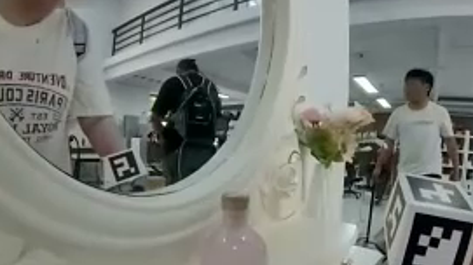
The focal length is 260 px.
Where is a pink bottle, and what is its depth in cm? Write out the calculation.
Position in the image: (233, 253)
Endpoints: (199, 246), (266, 246)
Span in pixels = 266 − 199 = 67 px
True span ≈ 7.5 cm
Distance from the camera = focal length × true span ÷ span in pixels = 260 × 7.5 ÷ 67 = 29.1 cm
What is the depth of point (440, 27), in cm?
236.7
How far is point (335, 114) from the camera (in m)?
0.571
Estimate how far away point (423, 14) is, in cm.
221.9
